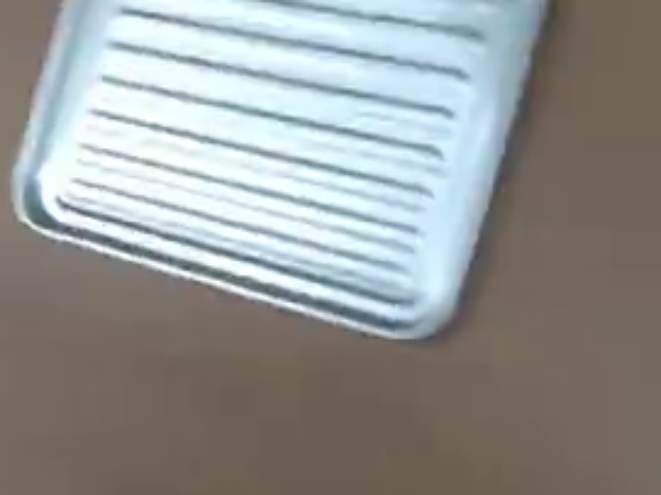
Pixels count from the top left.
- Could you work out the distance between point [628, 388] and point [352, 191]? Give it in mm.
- around 160 millimetres
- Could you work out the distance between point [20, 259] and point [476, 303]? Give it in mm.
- around 260 millimetres
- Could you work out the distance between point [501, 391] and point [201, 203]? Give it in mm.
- around 184 millimetres
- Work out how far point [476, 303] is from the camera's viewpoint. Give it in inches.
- around 17.9 inches
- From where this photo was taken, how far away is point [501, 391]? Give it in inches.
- around 17.5 inches
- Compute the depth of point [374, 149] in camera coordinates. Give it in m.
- around 0.479 metres
